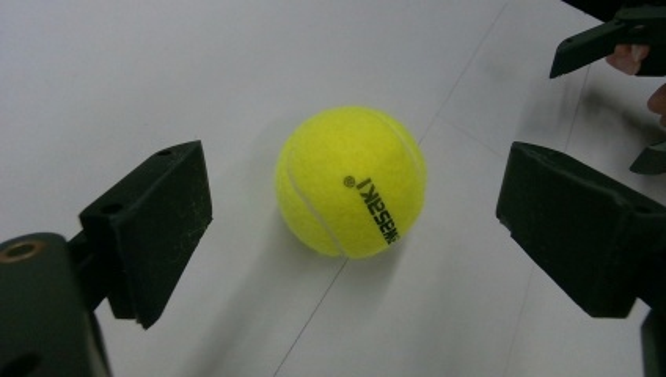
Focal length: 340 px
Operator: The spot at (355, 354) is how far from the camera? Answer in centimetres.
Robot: 15.0 cm
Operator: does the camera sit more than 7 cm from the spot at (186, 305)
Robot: Yes
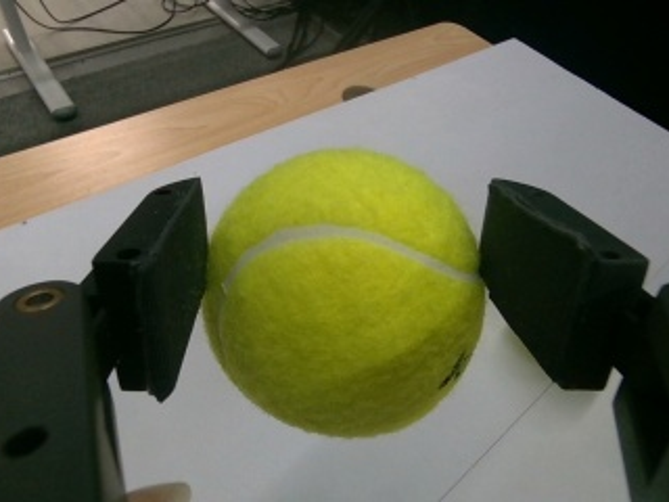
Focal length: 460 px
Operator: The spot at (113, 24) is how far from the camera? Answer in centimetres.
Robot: 176.1 cm
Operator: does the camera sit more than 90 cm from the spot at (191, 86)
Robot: Yes
